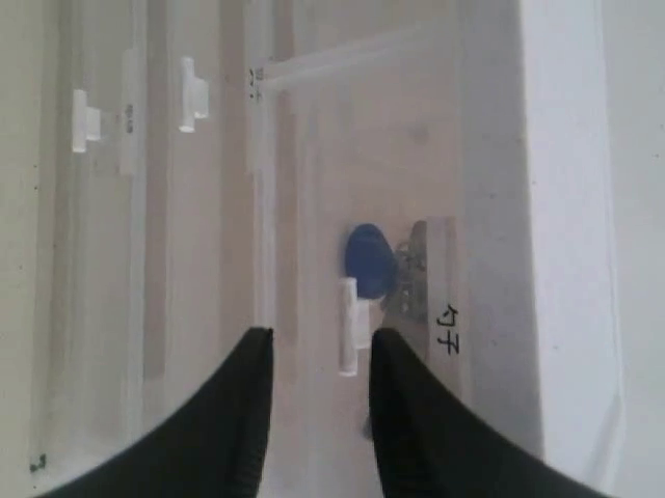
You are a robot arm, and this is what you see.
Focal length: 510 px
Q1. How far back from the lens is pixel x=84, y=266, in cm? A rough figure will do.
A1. 28 centimetres

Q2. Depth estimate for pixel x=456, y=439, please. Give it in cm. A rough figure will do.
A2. 7 centimetres

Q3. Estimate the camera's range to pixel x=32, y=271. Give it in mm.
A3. 255 millimetres

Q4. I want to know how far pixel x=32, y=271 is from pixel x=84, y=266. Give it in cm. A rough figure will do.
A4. 3 centimetres

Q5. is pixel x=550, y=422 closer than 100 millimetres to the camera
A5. no

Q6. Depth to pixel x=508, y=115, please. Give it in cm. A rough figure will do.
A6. 15 centimetres

